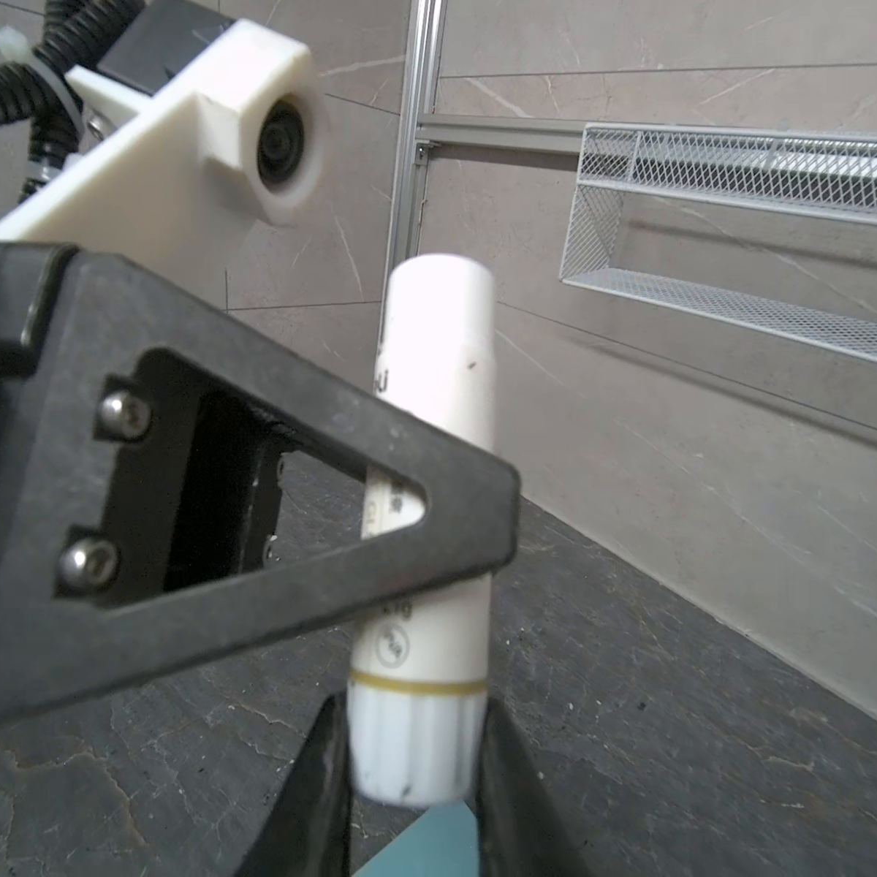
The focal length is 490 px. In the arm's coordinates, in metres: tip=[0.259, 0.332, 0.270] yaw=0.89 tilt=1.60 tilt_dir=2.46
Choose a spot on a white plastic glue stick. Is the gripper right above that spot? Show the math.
White plastic glue stick: pixel (416, 696)
Where the gripper would land: (411, 719)
Offset right in the picture ~ -0.002 m
Offset up in the picture ~ -0.010 m, ignoring height (the point only appears above the landing spot because of the viewpoint)
Picture right, in the arm's axes = (cos(yaw), sin(yaw)) = (cos(0.89), sin(0.89)) = (0.629, 0.777)
Picture up, in the arm's axes = (-sin(yaw), cos(yaw)) = (-0.777, 0.629)
Move = offset right * picture right + offset up * picture up = -0.002 * (0.629, 0.777) + (-0.010) * (-0.777, 0.629) = (0.007, -0.008) m
Target = tip + move = (0.259, 0.332) + (0.007, -0.008) = (0.266, 0.324) m
Distance to move = sqrt(0.007**2 + (-0.008)**2) = 0.011 m
Lined up (within 0.02 m)? 0.011 < 0.02, so yes
